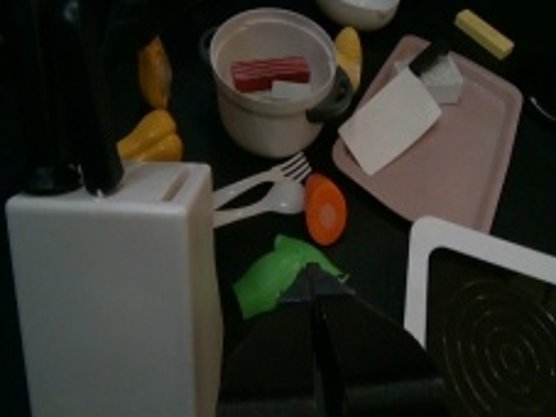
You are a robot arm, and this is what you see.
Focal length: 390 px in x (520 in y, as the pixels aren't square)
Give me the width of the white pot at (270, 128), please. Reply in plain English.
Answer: Maybe 10.3 cm.
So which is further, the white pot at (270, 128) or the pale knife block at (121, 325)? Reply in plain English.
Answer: the white pot
